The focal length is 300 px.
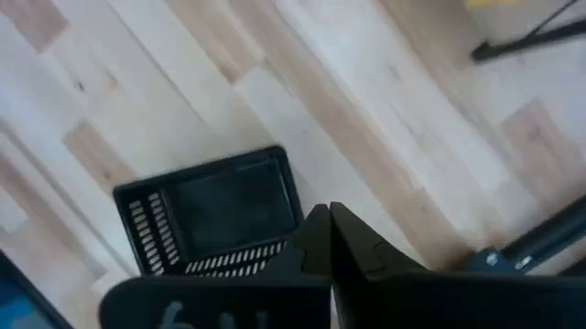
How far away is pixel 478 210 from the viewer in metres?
0.296

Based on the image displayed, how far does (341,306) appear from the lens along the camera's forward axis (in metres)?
0.081

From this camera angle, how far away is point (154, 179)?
278 mm

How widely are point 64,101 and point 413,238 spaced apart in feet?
1.320

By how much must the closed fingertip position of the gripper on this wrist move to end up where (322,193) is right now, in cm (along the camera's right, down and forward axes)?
(1.6, 1.0, 19.8)

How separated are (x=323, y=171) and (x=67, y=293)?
35.4 centimetres

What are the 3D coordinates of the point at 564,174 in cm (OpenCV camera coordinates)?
(25.9, 0.8, 28.3)

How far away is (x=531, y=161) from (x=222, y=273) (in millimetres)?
320

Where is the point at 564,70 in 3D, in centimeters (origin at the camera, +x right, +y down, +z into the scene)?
(24.5, -8.7, 26.8)

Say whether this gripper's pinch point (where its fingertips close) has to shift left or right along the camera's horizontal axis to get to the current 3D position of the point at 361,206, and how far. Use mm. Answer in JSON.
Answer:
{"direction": "right", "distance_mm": 56}

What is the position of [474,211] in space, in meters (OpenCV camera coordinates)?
(0.180, 0.047, 0.297)

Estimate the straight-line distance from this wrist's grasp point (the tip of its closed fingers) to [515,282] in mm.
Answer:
77

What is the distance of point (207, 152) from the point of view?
1.022ft

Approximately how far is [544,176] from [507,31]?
144 mm

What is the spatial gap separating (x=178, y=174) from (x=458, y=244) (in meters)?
0.291

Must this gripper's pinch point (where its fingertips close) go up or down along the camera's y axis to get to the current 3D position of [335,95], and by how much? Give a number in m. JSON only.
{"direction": "up", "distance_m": 0.088}

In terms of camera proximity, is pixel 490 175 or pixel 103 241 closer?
pixel 490 175

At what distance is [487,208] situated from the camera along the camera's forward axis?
295 millimetres

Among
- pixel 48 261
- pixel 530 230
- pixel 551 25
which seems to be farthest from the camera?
pixel 48 261

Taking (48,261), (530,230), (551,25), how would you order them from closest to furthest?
(551,25), (530,230), (48,261)

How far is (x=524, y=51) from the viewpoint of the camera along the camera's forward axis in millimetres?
267

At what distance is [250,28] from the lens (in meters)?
0.285

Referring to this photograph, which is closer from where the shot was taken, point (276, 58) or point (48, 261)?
point (276, 58)

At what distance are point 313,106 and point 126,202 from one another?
0.199m

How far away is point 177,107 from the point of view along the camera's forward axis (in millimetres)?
306

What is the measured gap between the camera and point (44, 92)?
0.317 m

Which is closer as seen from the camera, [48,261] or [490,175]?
[490,175]
